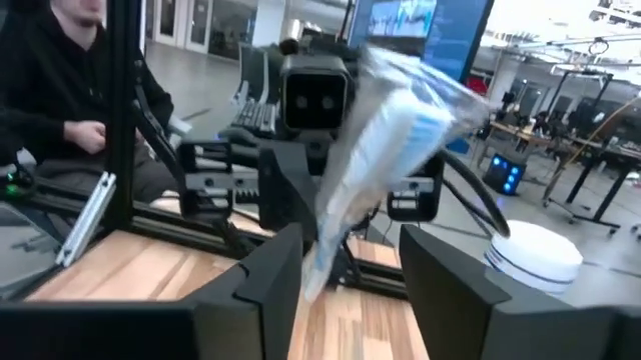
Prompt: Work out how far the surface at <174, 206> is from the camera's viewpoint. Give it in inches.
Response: 26.4

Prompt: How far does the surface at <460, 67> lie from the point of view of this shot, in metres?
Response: 0.768

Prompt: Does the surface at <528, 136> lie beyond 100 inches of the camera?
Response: Yes.

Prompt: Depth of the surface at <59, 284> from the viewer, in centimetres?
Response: 44.7

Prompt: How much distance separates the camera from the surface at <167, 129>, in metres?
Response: 1.389

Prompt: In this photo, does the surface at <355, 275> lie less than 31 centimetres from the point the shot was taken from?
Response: No.

